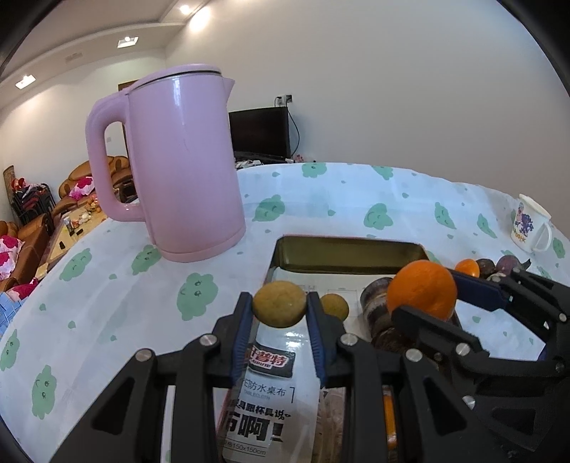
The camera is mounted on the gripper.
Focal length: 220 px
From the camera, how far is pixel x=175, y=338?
~6.4 inches
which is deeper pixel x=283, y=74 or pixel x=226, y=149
pixel x=283, y=74
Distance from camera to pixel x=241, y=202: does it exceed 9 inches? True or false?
true
